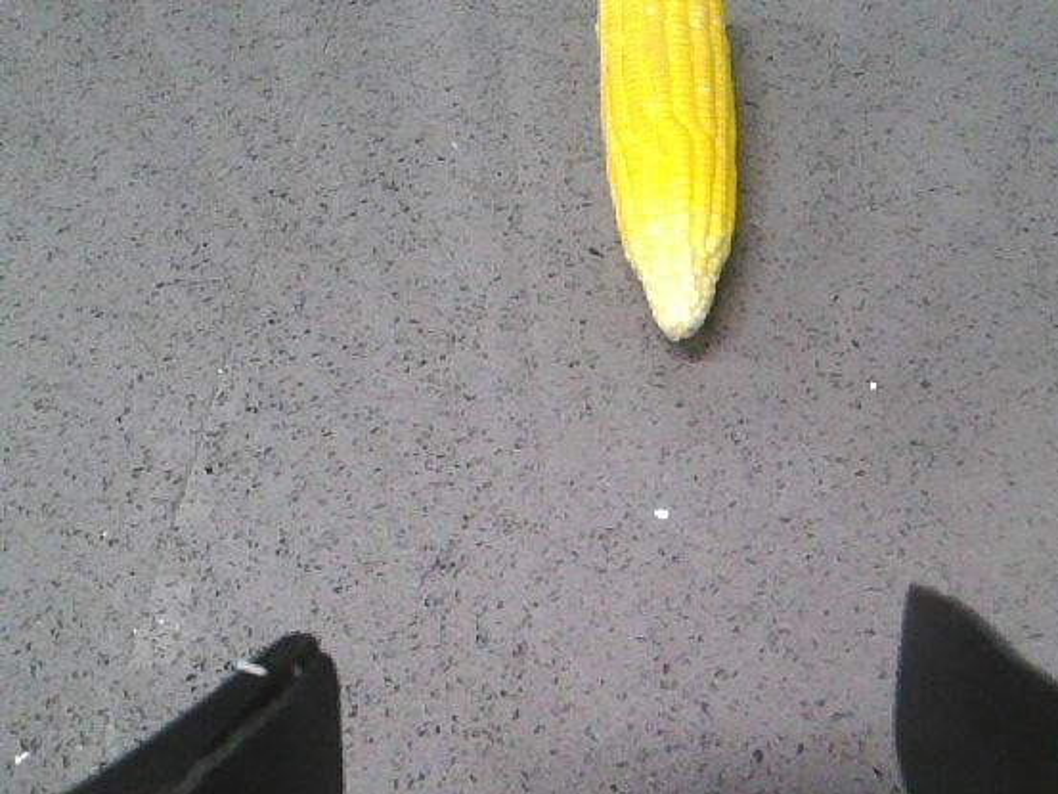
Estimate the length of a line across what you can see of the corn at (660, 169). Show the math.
Real size ≈ 4.6 cm
Edges: (607, 172), (737, 167)
Apparent size = √((737 - 607)² + (172 - 167)²) = 130 px
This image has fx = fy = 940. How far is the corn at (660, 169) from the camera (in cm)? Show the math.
Distance from the camera = focal length × real size / apparent size = 940 × 4.6 / 130 = 33.3 cm
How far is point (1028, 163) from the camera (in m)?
0.378
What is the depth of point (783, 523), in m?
0.289
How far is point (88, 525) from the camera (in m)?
0.288
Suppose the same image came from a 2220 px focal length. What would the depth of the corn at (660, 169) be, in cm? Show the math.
Distance from the camera = focal length × real size / apparent size = 2220 × 4.6 / 130 = 78.6 cm
